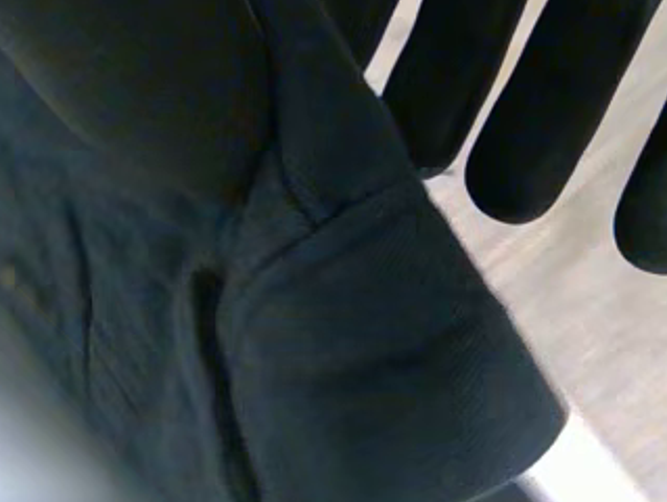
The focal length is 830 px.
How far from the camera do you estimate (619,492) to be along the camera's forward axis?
22.55 inches

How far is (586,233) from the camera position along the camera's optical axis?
629 mm

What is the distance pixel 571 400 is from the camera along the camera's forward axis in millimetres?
625

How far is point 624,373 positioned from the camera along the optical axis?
0.605 metres

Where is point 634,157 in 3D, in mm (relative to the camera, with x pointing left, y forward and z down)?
(-231, 613, -71)

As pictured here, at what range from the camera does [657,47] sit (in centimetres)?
61.2

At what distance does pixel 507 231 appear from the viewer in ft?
2.181

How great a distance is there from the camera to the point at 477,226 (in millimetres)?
680

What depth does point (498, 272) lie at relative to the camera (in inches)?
26.22

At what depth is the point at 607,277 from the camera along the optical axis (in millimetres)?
617
